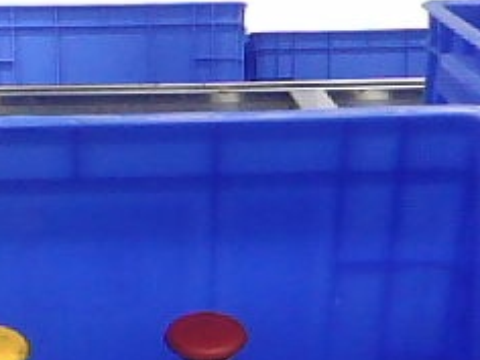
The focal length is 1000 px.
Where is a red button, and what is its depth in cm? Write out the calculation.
Pixel: (208, 336)
Endpoints: (165, 337), (247, 337)
Span in the image = 247 - 165 = 82 px
Physical span ≈ 3.8 cm
Distance = focal length × physical span / span in the image = 1000 × 3.8 / 82 = 46.3 cm
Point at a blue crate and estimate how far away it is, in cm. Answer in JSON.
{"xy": [17, 43], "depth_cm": 152.6}
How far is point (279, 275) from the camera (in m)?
0.53
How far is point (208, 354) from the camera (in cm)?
45.5
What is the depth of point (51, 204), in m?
0.51
